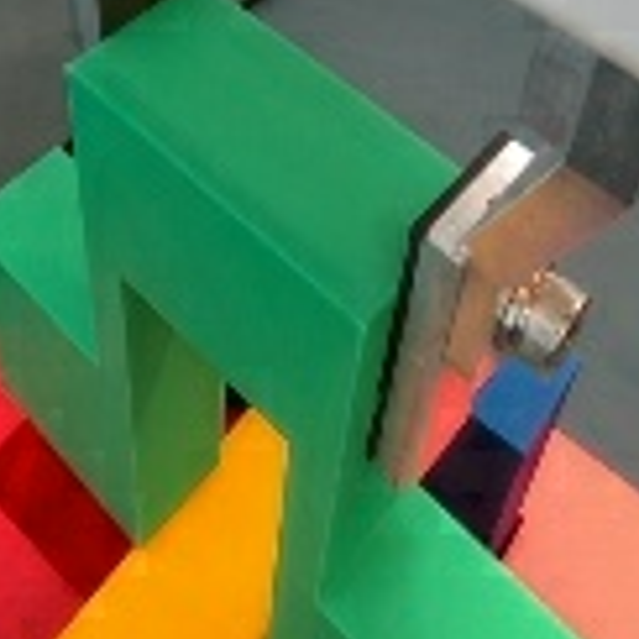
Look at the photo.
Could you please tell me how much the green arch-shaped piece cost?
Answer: I'm afraid the photo can't show what it cost.
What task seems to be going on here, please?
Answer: Apparently assembling colourful interlocking pieces
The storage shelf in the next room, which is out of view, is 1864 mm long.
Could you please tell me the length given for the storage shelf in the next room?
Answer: 1864 mm
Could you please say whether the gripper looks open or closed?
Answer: Apparently closed on a piece
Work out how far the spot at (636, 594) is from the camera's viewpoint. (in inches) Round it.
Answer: Roughly 9 inches.
